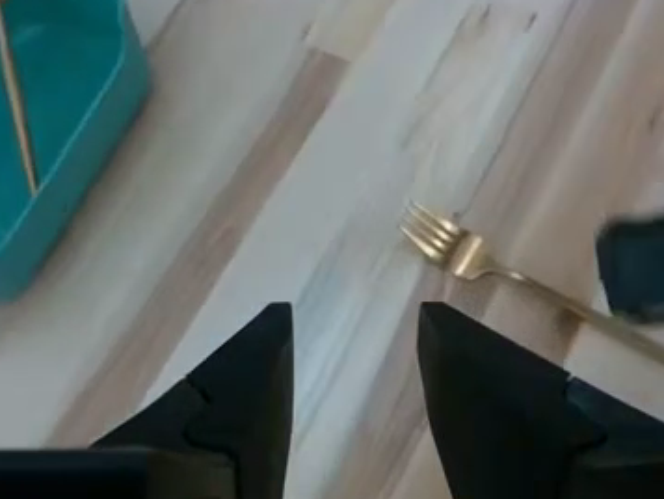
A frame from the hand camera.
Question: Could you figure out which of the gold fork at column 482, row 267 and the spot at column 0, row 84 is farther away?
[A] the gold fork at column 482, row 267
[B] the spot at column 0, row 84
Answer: [B] the spot at column 0, row 84

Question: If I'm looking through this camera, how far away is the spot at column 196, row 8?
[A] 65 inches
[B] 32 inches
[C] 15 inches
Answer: [C] 15 inches

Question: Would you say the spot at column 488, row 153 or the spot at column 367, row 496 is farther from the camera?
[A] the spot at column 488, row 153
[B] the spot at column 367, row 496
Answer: [A] the spot at column 488, row 153

